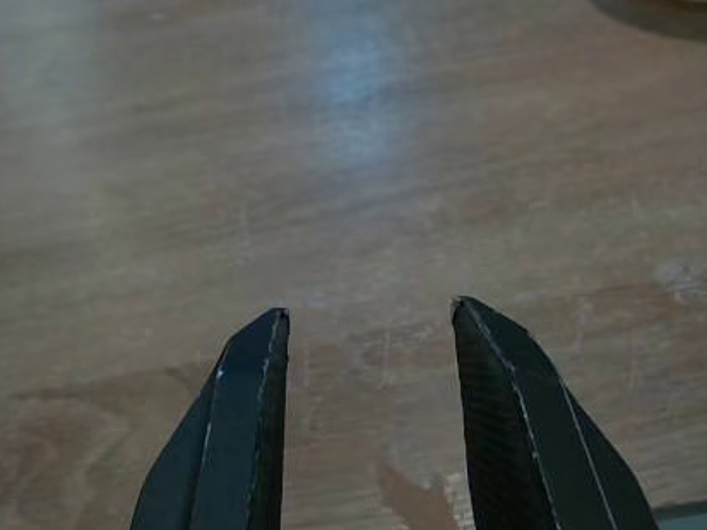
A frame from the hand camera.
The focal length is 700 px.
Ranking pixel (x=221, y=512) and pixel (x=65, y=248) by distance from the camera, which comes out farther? pixel (x=65, y=248)
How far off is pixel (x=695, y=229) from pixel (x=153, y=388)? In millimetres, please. 199 millimeters
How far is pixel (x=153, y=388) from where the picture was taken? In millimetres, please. 235 millimeters
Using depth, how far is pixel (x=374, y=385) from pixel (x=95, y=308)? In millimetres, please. 114 millimeters
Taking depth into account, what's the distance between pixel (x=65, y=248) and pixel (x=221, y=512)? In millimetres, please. 249 millimeters
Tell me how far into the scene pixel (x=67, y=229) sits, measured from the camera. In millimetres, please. 298 millimeters
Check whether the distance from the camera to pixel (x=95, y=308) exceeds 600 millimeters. no
